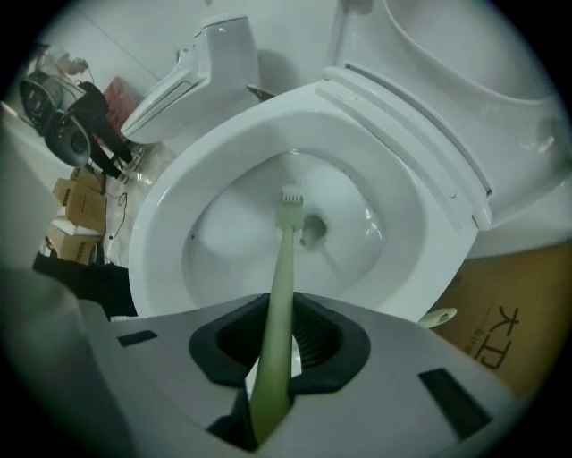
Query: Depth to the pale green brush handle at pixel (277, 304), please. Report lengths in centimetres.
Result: 9.8 cm
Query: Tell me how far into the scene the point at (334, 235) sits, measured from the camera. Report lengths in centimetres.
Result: 32.5 cm
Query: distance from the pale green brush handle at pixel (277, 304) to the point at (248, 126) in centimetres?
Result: 22.3 cm
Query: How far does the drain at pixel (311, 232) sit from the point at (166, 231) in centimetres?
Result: 32.0 cm
